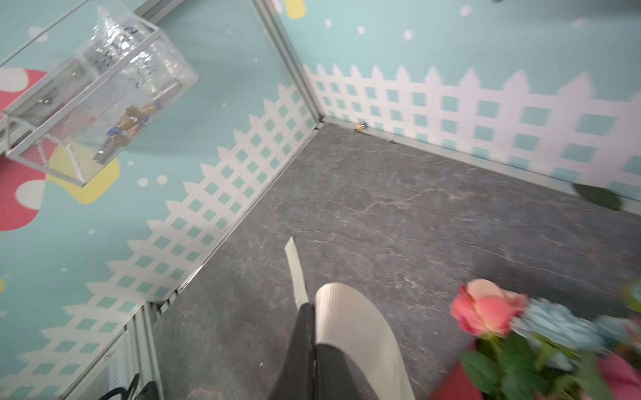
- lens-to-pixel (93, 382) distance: 549 mm.
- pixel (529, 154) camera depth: 379 mm.
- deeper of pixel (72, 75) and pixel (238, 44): Pixel (238, 44).
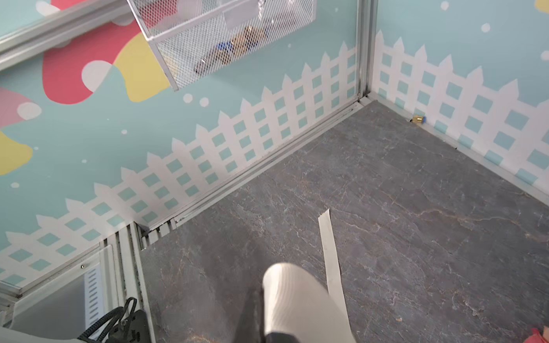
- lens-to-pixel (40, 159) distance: 460 mm.
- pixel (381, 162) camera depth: 612 mm.
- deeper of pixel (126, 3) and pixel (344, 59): Pixel (344, 59).
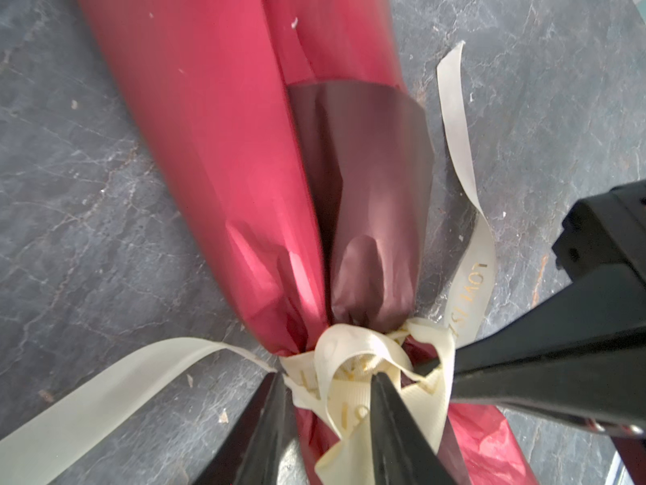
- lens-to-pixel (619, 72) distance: 324 mm.
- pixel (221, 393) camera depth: 146 mm.
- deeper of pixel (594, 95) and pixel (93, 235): Pixel (594, 95).
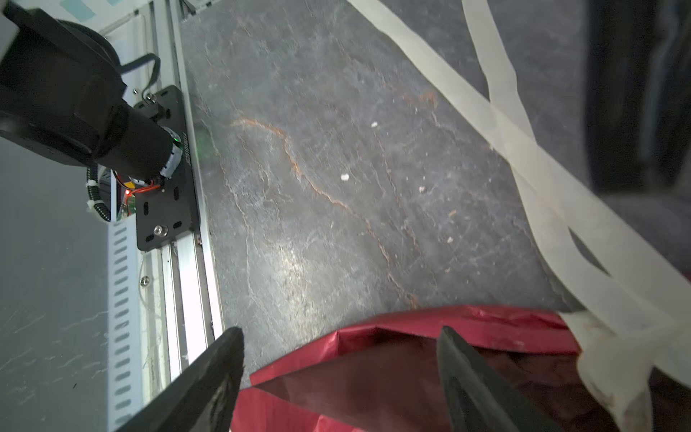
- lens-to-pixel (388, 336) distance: 179 mm.
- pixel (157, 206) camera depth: 267 mm.
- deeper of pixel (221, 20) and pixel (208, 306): Pixel (221, 20).
